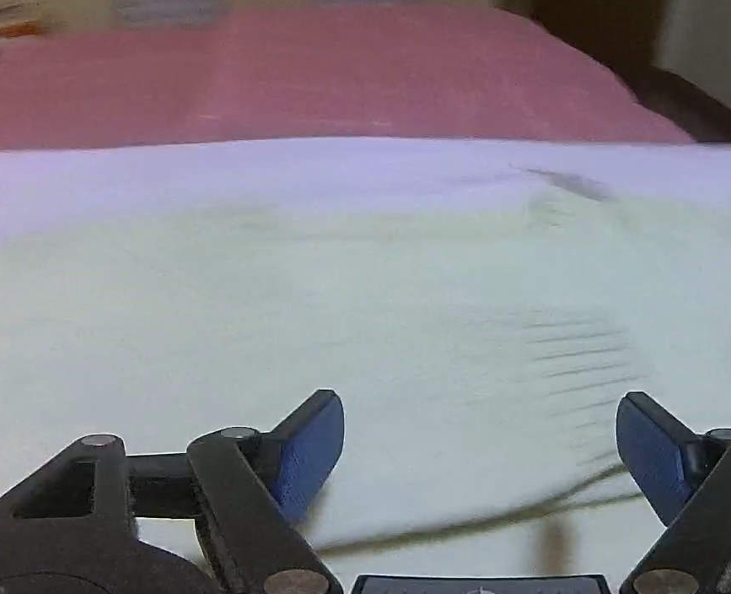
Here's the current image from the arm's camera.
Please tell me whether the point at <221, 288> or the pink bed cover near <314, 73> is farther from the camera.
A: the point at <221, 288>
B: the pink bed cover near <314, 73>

B

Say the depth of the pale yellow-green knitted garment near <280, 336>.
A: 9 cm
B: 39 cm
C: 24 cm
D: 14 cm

C

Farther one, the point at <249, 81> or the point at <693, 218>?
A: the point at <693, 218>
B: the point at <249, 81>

B

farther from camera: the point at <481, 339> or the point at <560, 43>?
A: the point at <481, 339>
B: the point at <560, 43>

B

